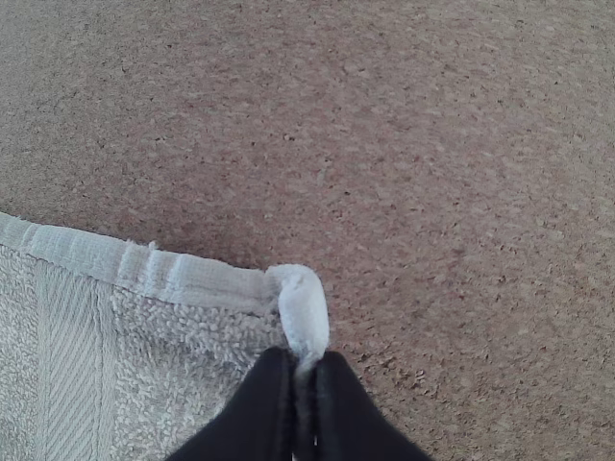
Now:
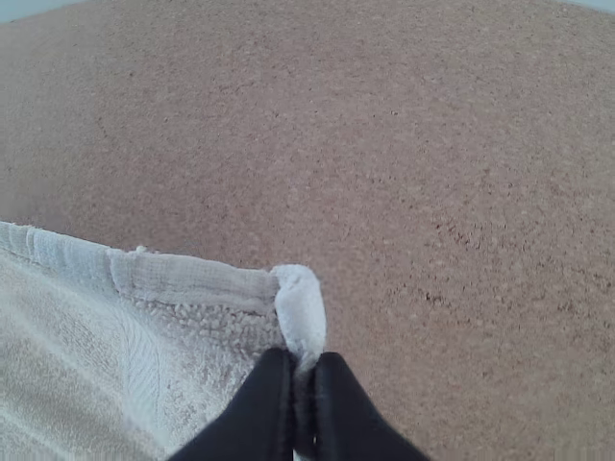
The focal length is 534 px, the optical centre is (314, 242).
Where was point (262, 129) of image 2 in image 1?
[81, 173]
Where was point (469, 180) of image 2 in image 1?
[424, 272]
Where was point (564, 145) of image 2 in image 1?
[603, 202]
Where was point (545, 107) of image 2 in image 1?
[571, 127]
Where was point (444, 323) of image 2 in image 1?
out of view
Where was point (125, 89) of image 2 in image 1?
out of view
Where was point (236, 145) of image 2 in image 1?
[50, 200]
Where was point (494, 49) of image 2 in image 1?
[478, 16]
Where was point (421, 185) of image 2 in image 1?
[333, 283]
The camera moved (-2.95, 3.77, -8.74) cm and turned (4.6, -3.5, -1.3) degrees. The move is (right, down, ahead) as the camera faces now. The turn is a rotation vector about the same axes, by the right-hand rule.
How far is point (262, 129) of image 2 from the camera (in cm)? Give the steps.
Match in image 1: (81, 173)
Lens distortion: too large to triangulate
Depth by eye ≈ 21.2 cm
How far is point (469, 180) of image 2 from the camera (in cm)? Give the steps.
Match in image 1: (424, 272)
Lens distortion: too large to triangulate
Depth by eye ≈ 18.8 cm
